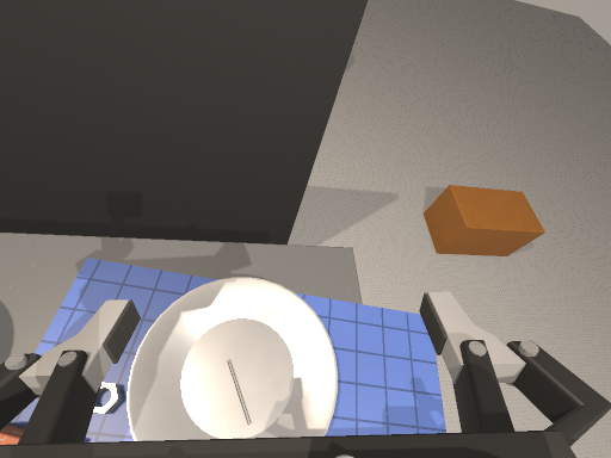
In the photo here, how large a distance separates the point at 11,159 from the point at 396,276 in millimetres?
1346

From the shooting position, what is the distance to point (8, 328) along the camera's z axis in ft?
1.070

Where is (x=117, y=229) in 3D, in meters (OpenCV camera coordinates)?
(-0.594, 0.002, 0.985)

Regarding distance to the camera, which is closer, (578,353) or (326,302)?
(326,302)

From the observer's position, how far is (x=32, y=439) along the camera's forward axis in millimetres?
72

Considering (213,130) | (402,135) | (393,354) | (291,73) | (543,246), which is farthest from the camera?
(402,135)

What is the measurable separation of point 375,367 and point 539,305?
153.3 cm

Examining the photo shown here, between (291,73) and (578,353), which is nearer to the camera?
(291,73)

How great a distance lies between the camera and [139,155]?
2.407 ft

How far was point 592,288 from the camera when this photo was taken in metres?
1.630

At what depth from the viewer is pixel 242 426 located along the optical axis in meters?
0.320

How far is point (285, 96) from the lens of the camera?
2.063 feet

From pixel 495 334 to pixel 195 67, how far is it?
1.503 metres

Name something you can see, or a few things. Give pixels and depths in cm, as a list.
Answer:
- nut [113, 398]: 30.2 cm
- plate [260, 357]: 35.9 cm

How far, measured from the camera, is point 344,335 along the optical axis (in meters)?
0.397

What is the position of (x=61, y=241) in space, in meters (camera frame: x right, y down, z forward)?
(-0.302, 0.016, 0.386)

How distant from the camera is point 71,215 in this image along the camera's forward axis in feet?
2.974

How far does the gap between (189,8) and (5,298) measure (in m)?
0.469
